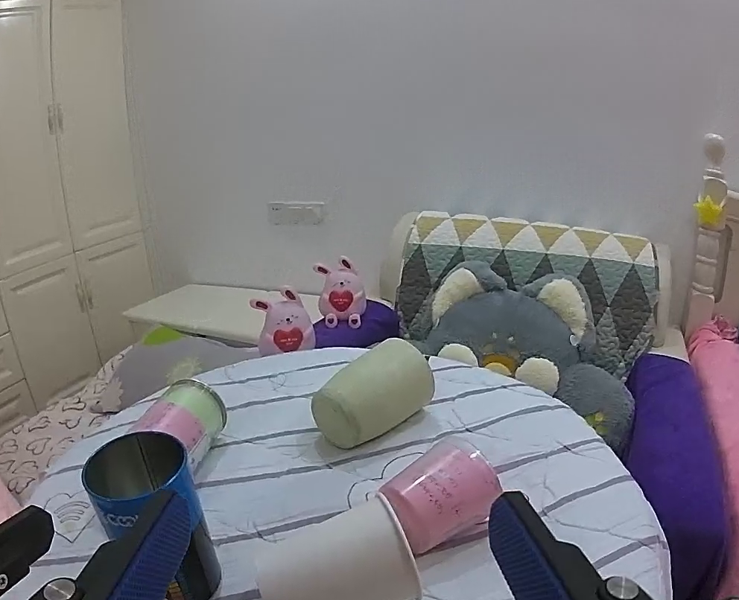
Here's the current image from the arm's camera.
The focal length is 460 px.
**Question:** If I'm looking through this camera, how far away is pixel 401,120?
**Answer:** Estimated at 1.317 meters.

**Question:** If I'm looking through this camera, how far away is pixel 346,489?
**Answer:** Estimated at 0.353 meters.

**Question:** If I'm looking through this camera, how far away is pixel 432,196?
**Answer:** Estimated at 1.343 meters.

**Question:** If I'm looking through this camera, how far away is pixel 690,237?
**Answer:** Estimated at 1.001 meters.

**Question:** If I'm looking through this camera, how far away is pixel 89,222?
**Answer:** Estimated at 1.794 meters.

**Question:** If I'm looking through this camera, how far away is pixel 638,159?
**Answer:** Estimated at 1.021 meters.

